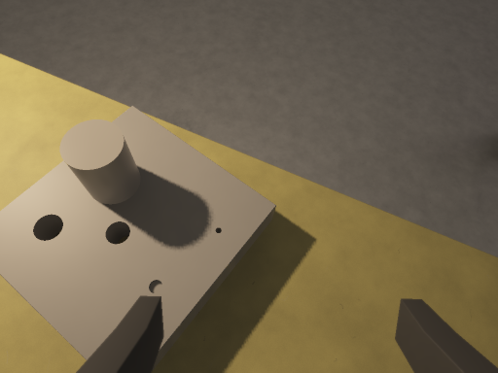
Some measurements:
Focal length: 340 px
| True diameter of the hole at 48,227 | 0.028m |
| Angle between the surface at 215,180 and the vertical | 90 deg |
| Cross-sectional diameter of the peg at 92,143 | 0.054m |
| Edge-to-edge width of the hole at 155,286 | 0.012m |
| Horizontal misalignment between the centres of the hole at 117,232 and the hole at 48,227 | 0.068m |
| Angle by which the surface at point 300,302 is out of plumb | 90 deg |
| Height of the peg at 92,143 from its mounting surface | 0.069m |
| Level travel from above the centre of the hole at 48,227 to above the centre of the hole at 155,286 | 0.124m |
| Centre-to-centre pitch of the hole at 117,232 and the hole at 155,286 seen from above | 0.067m |
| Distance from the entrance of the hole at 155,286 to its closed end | 0.004m |
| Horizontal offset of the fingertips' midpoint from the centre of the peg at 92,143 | 0.215m |
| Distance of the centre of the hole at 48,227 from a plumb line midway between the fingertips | 0.223m |
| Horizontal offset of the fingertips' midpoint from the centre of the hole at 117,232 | 0.165m |
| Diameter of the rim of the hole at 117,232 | 0.024m |
